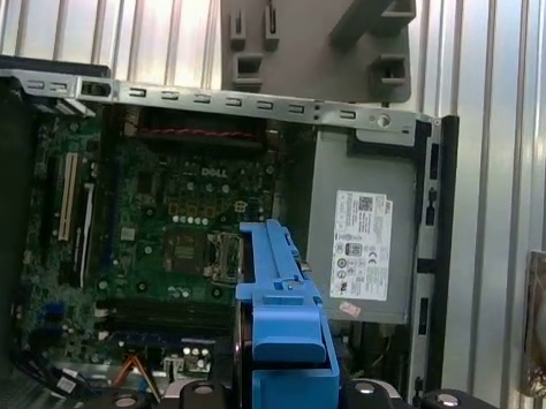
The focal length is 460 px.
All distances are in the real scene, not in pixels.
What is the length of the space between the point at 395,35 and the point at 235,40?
0.587 feet

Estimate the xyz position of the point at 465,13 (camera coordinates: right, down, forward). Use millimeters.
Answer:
(222, -221, 526)

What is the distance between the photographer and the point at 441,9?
0.522 metres

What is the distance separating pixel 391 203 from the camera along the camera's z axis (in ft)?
1.130

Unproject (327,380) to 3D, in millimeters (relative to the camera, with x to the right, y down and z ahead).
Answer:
(14, 45, 120)

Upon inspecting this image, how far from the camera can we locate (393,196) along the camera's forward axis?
345 millimetres

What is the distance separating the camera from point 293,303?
0.135 meters

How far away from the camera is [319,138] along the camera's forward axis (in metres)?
0.338

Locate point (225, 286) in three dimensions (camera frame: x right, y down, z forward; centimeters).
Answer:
(-4.9, 8.3, 46.8)

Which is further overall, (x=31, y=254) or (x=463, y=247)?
(x=463, y=247)

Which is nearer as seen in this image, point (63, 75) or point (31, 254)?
point (63, 75)

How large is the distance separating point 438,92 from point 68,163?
1.330 ft

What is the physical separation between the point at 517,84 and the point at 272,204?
31.9 cm

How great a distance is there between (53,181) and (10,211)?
0.189 feet

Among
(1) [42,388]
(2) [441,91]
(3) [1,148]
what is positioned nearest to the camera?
(3) [1,148]

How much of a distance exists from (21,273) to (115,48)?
251mm

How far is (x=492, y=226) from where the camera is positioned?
525 mm

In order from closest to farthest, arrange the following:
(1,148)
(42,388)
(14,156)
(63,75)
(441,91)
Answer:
1. (63,75)
2. (1,148)
3. (14,156)
4. (42,388)
5. (441,91)

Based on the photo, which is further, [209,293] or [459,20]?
[459,20]

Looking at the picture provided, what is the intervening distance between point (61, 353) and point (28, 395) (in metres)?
0.048

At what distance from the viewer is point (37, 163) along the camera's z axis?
1.449 feet

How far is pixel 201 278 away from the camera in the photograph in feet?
1.523

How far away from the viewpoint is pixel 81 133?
1.474 feet
